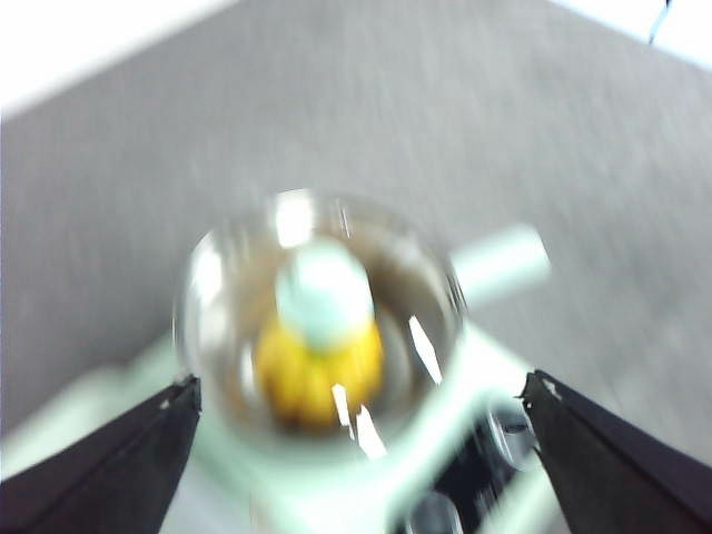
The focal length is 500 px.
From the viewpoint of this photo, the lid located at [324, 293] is 0.24 metres away.
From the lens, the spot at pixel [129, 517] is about 0.09 metres away.
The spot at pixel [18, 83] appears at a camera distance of 0.54 metres.
